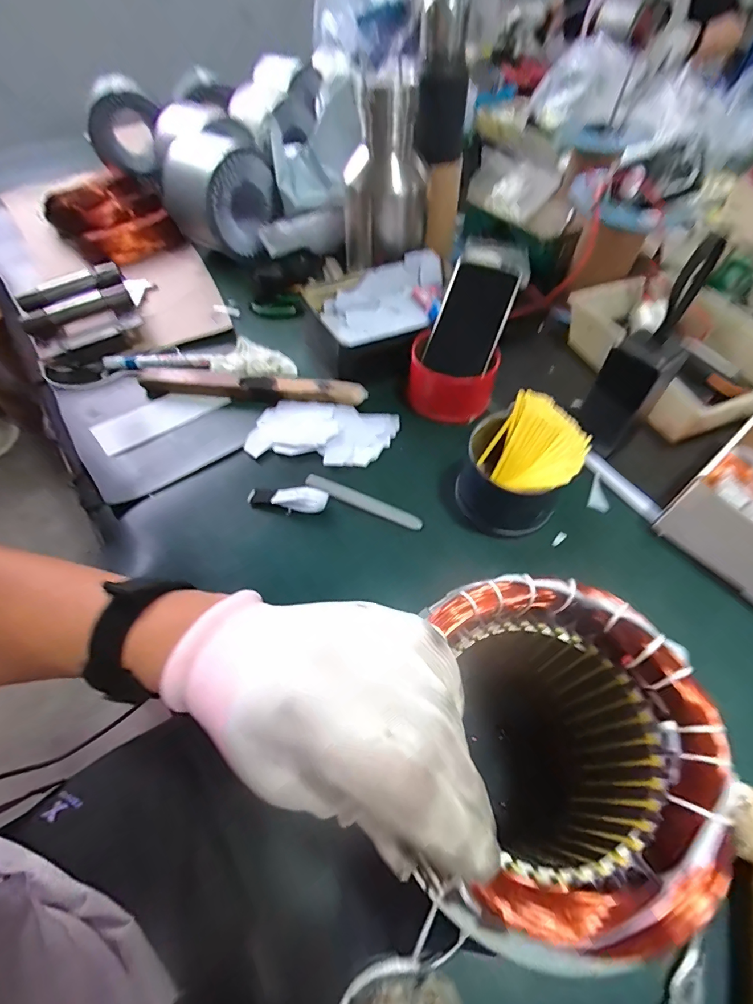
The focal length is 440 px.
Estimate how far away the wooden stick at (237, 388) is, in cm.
54.0
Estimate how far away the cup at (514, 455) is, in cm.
42.6
